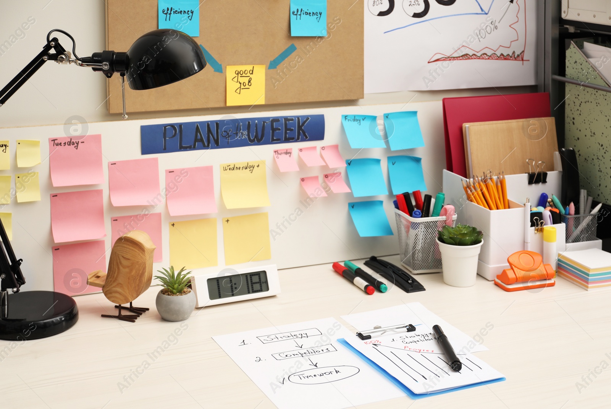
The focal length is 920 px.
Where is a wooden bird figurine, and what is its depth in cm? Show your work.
Pixel: (127, 273)
Opposite edges: (115, 317), (138, 230)
Size in the image = √((138 - 115)² + (317 - 230)²) = 90 px
Real size ≈ 14.2 cm
Distance from the camera = focal length · real size / size in the image = 920 · 14.2 / 90 = 145.2 cm
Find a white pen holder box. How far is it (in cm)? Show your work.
Pixel: (503, 219)
Opposite edges: (456, 222), (563, 224)
Size in the image = √((563 - 456)² + (224 - 222)²) = 107 px
Real size ≈ 18.7 cm
Distance from the camera = focal length · real size / size in the image = 920 · 18.7 / 107 = 160.8 cm
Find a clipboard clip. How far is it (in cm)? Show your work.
Pixel: (385, 330)
Opposite edges: (356, 334), (415, 327)
Size in the image = √((415 - 356)² + (334 - 327)²) = 59 px
Real size ≈ 9.2 cm
Distance from the camera = focal length · real size / size in the image = 920 · 9.2 / 59 = 143.5 cm
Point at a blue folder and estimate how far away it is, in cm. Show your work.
Pixel: (403, 386)
Opposite edges: (337, 340), (505, 380)
Size in the image = √((505 - 337)² + (380 - 340)²) = 173 px
Real size ≈ 24.0 cm
Distance from the camera = focal length · real size / size in the image = 920 · 24.0 / 173 = 127.6 cm
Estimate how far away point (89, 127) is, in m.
1.525
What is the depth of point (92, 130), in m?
1.527
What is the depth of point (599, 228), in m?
1.715
